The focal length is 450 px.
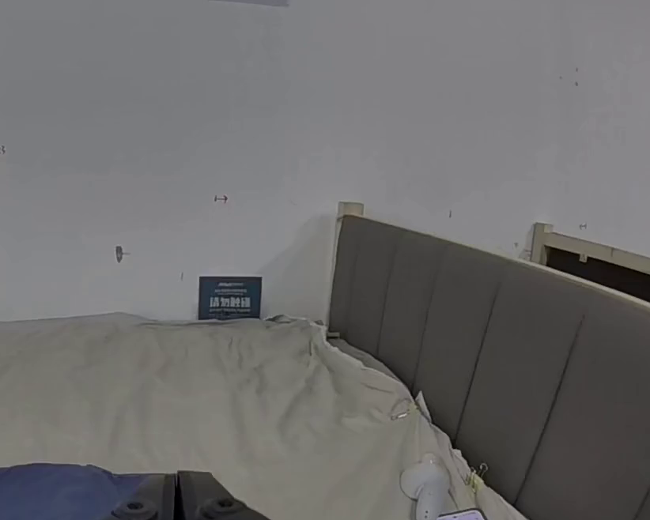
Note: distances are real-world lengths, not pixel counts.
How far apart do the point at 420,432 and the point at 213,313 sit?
731 millimetres

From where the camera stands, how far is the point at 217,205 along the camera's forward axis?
1.169 metres

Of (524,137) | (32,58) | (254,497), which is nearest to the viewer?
(254,497)

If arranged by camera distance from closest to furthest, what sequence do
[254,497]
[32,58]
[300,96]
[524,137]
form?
[254,497], [32,58], [300,96], [524,137]

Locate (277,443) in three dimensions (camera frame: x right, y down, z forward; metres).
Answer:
(-0.060, 0.268, 0.622)

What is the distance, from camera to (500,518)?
483 millimetres

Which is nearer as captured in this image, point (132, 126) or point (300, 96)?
point (132, 126)

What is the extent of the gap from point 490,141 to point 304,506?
1.314m

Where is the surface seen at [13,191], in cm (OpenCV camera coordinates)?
(-78.9, -19.3, 95.5)

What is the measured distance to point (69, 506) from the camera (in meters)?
0.389

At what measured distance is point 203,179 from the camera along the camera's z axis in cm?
114.3

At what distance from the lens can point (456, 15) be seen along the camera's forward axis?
133.4 centimetres

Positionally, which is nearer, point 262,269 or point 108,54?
point 108,54

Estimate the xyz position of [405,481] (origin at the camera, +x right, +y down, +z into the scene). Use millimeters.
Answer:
(123, 290, 562)

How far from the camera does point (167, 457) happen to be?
0.547 meters

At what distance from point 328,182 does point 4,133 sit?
89.8 centimetres

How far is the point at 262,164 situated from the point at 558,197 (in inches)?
45.40

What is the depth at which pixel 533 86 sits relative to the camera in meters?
1.490

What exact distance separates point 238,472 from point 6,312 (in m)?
0.887

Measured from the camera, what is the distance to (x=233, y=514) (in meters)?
0.078

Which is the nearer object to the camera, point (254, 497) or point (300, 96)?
point (254, 497)

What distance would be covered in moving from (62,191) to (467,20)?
1364 mm

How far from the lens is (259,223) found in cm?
122.1
